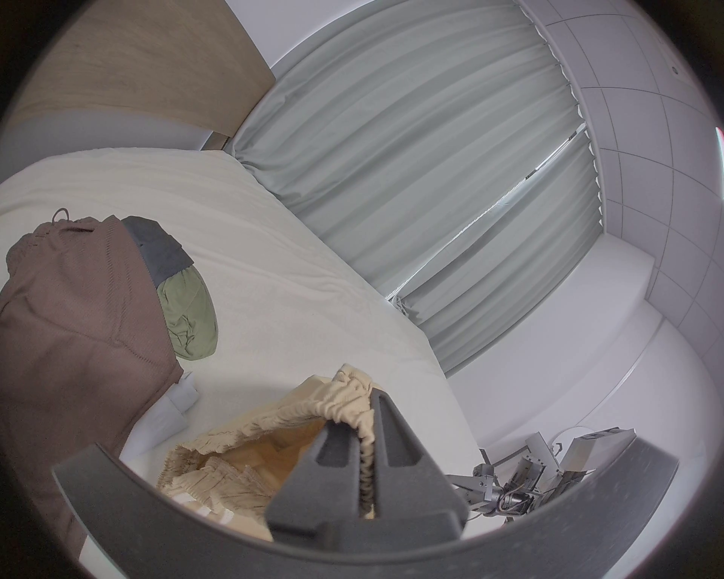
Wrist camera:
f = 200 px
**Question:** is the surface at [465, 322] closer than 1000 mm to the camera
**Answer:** No

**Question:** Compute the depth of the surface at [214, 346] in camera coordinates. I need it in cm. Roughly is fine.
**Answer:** About 25 cm from the camera.

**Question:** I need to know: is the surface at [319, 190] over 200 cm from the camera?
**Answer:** No

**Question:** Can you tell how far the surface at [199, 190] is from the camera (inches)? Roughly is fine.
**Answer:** It's about 17 in away.

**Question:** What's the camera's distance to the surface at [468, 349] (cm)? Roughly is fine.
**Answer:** It's roughly 182 cm from the lens.

